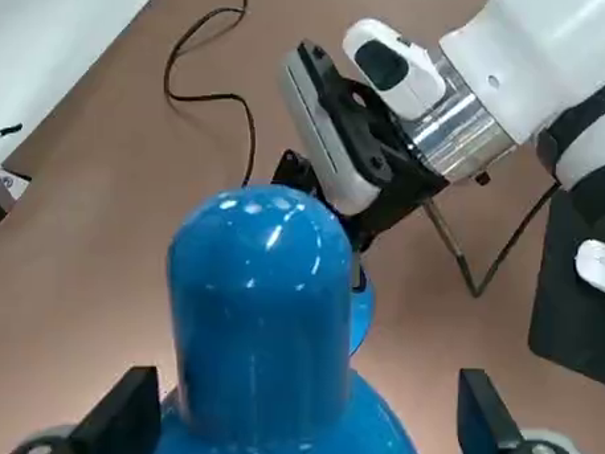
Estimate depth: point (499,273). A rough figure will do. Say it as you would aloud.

fifty-two centimetres

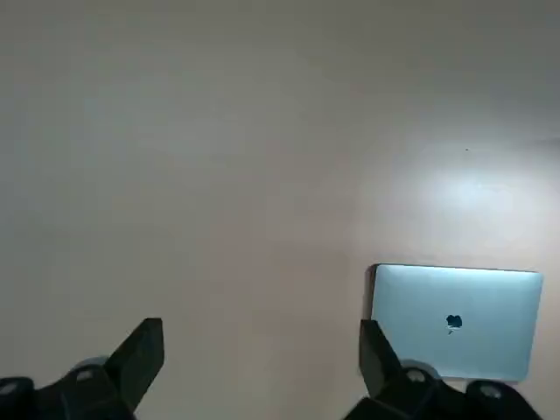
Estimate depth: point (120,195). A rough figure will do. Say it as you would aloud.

sixty centimetres

